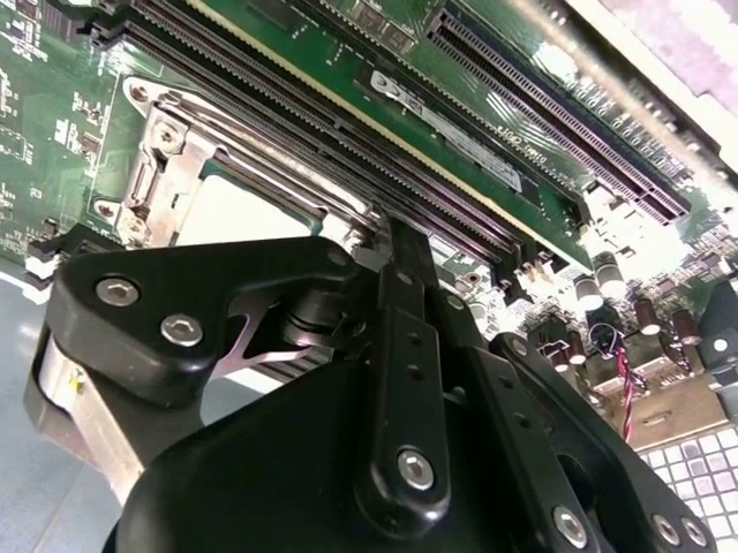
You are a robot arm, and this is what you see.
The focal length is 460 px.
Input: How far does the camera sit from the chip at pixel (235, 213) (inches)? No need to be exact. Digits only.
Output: 6
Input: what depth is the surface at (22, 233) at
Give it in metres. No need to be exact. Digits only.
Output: 0.19
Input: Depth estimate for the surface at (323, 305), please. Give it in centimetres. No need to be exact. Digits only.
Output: 11
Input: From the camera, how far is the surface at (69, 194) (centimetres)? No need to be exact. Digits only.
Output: 17
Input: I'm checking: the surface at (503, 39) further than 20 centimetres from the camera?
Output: No.
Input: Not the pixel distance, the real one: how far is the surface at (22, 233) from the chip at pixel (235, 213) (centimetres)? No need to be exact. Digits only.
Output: 11
